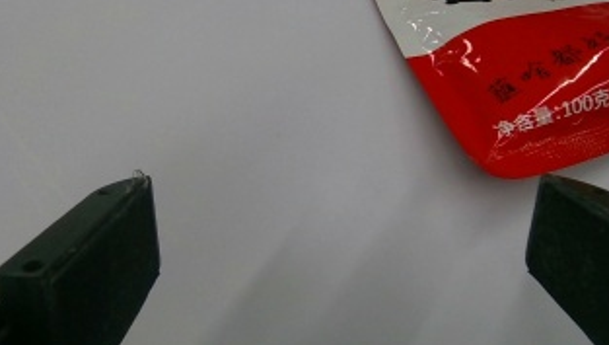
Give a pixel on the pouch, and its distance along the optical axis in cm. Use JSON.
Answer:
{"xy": [545, 61], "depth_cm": 14.5}

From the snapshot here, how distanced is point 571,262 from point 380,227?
0.07 metres

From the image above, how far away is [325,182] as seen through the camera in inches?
6.03

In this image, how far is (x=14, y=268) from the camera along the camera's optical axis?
60mm

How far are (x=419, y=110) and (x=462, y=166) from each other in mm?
29

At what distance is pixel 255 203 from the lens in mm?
152

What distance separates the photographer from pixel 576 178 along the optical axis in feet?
0.47

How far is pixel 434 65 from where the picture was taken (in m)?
0.16

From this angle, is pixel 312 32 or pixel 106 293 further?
pixel 312 32

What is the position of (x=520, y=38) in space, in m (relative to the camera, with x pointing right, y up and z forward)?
(0.079, 0.049, 0.155)

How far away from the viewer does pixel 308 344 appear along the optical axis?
12.6cm

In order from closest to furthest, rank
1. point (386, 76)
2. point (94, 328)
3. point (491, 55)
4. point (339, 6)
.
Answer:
point (94, 328)
point (491, 55)
point (386, 76)
point (339, 6)

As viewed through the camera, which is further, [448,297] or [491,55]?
[491,55]

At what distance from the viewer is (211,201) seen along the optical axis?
15.4cm

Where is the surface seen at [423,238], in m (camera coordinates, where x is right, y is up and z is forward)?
(0.039, -0.022, 0.139)

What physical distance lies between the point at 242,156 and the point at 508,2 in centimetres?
12.8

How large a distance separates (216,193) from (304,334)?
59 millimetres

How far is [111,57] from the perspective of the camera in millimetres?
200
